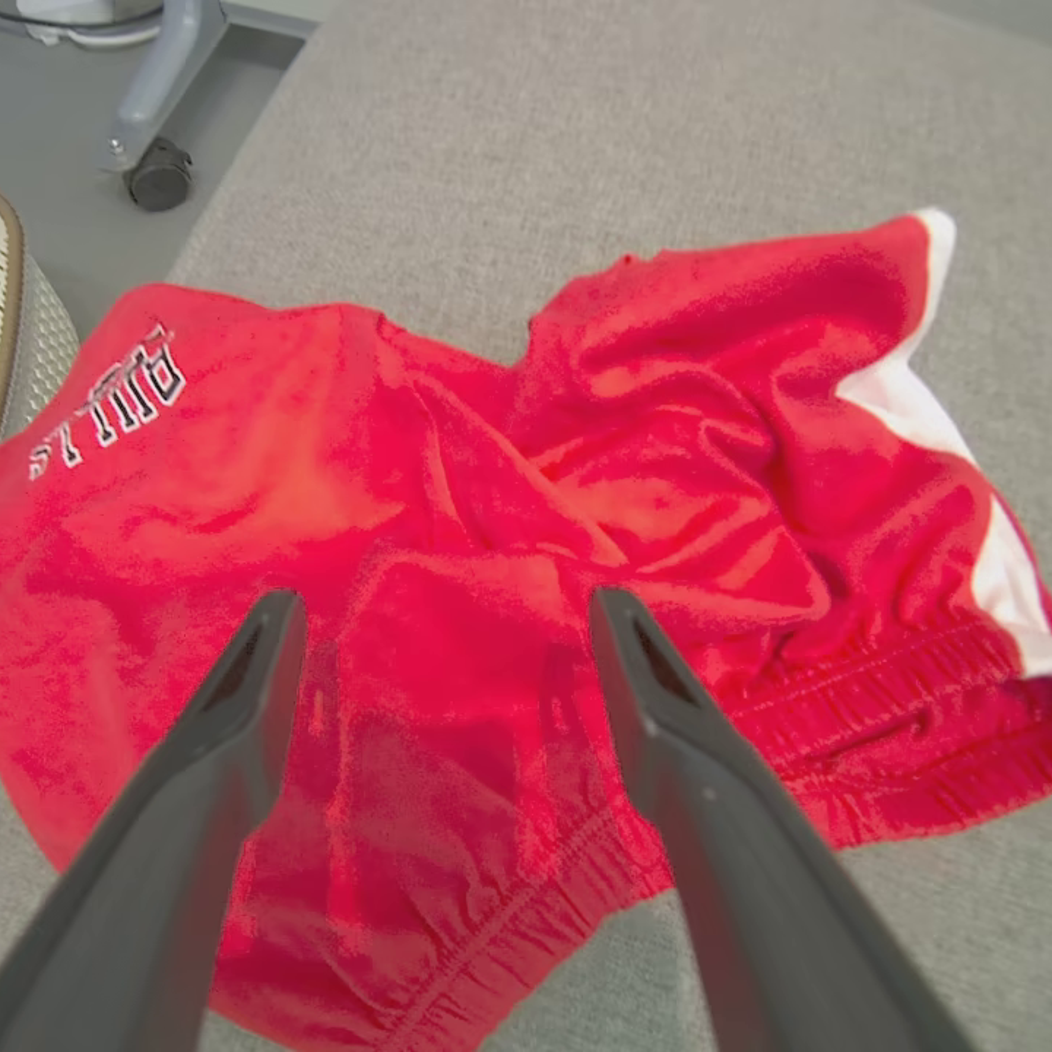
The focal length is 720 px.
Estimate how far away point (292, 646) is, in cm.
9.5
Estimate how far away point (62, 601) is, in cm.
18.0
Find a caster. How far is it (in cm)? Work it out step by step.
Pixel: (158, 173)
Opposite edges: (138, 205), (186, 153)
Span in pixels = √((186 − 138)² + (205 − 153)²) = 71 px
True span ≈ 6.9 cm
Depth = focal length × true span / span in pixels = 720 × 6.9 / 71 = 70.0 cm
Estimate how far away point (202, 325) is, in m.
0.21
